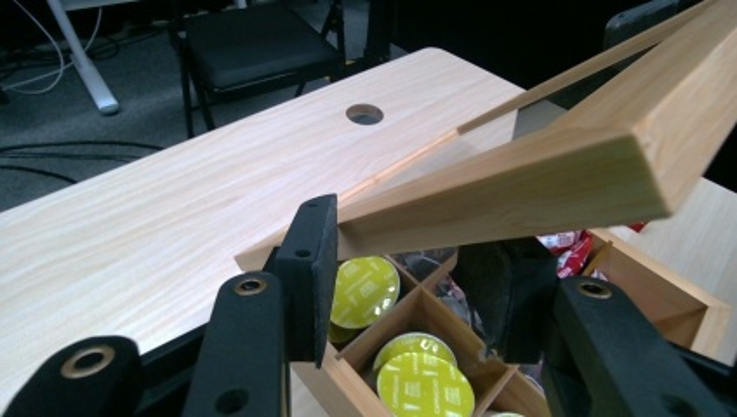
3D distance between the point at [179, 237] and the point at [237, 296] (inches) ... 12
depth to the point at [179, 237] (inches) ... 13
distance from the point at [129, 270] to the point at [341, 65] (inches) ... 36
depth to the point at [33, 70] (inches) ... 63
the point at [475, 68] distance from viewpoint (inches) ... 24
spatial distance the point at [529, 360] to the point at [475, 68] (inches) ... 24
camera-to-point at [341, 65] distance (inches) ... 43
